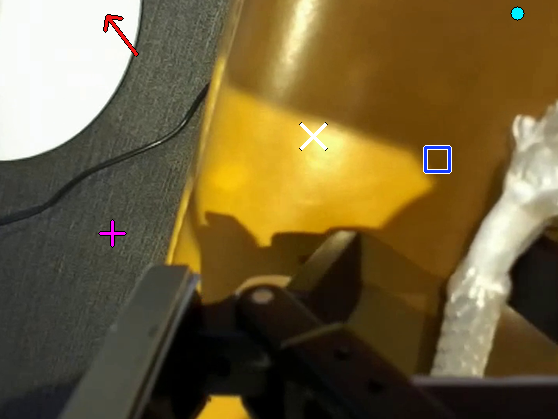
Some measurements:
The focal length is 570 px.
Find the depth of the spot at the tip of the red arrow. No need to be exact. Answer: It's about 39 inches away.
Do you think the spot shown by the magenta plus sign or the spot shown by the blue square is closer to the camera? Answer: The spot shown by the blue square is nearer.
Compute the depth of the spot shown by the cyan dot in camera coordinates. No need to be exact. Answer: I'd estimate 6 inches.
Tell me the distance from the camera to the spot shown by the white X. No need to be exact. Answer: Estimated at 6 inches.
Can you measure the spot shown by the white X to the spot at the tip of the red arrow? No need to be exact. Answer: The distance is about 37 inches.
